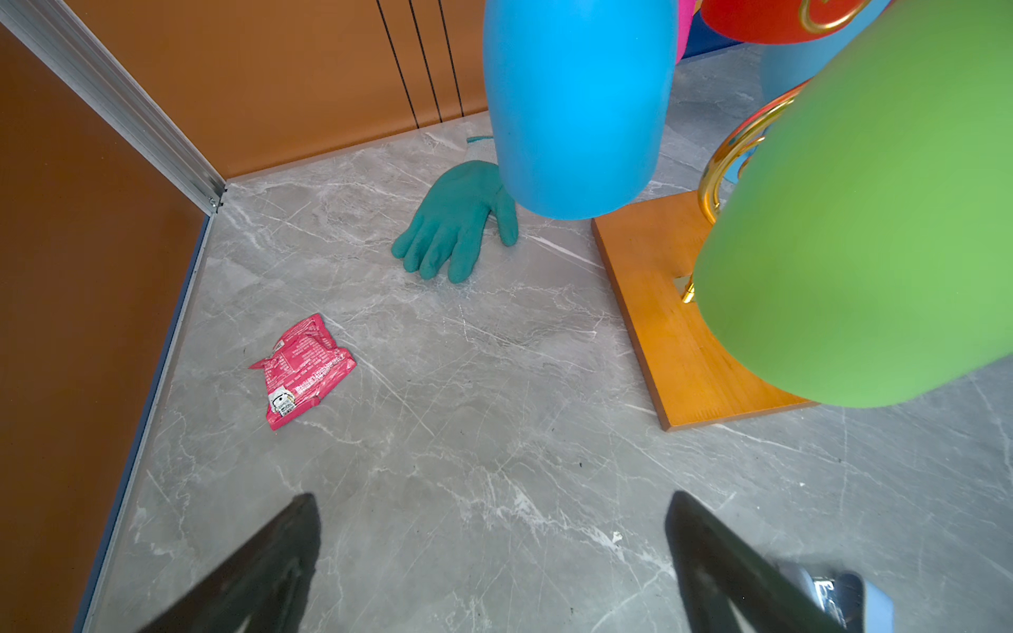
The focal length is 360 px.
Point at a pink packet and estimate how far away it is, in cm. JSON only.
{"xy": [307, 365], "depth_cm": 34.0}
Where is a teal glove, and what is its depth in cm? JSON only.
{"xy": [441, 236], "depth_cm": 38.7}
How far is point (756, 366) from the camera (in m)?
0.12
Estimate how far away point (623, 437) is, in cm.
28.4
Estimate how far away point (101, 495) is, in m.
0.32
